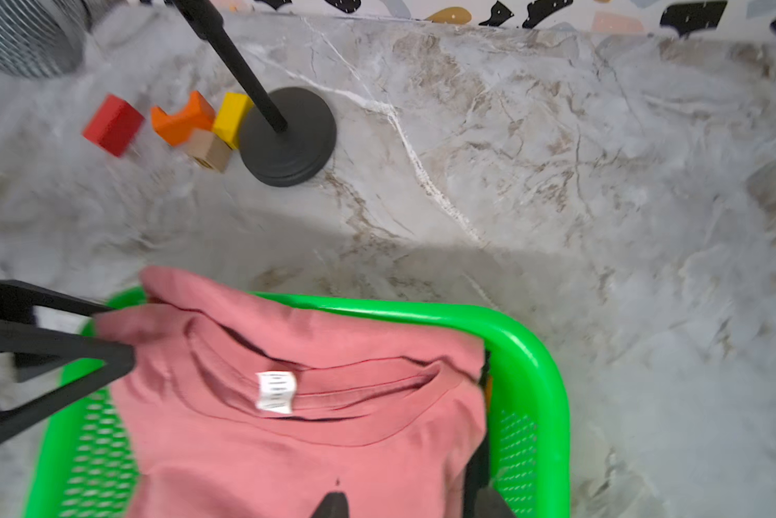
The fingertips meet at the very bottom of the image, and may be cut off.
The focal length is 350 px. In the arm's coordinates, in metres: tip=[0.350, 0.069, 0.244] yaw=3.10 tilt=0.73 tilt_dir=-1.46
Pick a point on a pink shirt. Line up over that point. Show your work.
Pink shirt: at (242, 468)
Where the gripper would land: (444, 448)
Error right in the picture: about -0.155 m
Error up in the picture: about -0.017 m
Picture right, in the arm's axes = (cos(yaw), sin(yaw)) = (cos(3.10), sin(3.10)) = (-0.999, 0.042)
Picture up, in the arm's axes = (-sin(yaw), cos(yaw)) = (-0.042, -0.999)
Move = error right * picture right + error up * picture up = -0.155 * (-0.999, 0.042) + (-0.017) * (-0.042, -0.999) = (0.156, 0.010) m
New position = tip + move = (0.350, 0.069) + (0.156, 0.010) = (0.506, 0.079) m
Distance to move = sqrt(0.156^2 + 0.010^2) = 0.156 m
Lined up before moving (within 0.02 m)? 0.156 >= 0.02, so no
